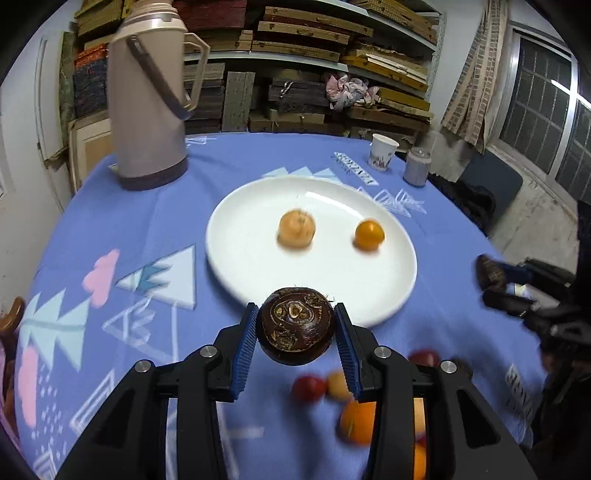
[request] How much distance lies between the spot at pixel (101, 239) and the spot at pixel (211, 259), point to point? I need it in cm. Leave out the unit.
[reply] 20.9
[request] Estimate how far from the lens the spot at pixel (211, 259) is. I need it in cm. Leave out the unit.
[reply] 21.1
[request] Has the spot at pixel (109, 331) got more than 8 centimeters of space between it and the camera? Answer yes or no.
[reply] Yes.
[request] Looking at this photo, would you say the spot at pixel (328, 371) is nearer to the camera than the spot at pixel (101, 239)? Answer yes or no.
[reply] Yes.
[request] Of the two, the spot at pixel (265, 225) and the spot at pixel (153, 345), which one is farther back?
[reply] spot at pixel (265, 225)
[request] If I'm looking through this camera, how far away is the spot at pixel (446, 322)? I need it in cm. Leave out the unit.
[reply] 23.7
